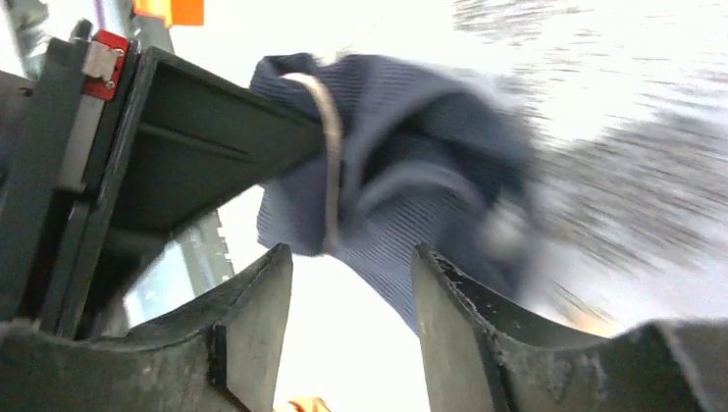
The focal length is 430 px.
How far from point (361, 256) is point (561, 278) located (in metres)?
0.080

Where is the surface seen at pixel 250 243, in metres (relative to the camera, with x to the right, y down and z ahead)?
(-0.082, 0.027, 0.305)

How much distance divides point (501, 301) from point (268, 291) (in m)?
0.058

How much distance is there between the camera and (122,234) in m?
0.136

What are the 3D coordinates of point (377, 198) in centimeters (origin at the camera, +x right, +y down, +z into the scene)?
(0.5, -0.3, 16.9)

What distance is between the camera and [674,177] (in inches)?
4.23

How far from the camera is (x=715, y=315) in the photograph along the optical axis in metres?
0.107

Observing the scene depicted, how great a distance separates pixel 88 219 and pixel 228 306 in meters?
0.065

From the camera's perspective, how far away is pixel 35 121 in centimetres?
11.1

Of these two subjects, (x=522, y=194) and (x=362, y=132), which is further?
(x=362, y=132)

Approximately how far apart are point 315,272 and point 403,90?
0.131 metres

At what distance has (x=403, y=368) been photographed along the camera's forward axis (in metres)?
0.204

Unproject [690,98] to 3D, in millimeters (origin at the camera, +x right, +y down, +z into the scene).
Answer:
(77, -26, 102)

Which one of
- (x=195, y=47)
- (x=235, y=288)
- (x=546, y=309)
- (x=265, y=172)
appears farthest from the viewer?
(x=195, y=47)

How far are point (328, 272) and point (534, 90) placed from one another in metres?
0.148

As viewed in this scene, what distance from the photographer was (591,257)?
0.127 m

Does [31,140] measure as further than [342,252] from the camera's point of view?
No

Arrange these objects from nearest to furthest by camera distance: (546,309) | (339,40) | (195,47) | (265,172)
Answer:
1. (546,309)
2. (265,172)
3. (339,40)
4. (195,47)

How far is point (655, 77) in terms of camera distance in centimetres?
10.6

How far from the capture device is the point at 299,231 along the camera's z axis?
184mm

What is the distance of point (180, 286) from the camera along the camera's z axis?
45.7cm

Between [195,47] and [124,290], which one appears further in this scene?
[195,47]
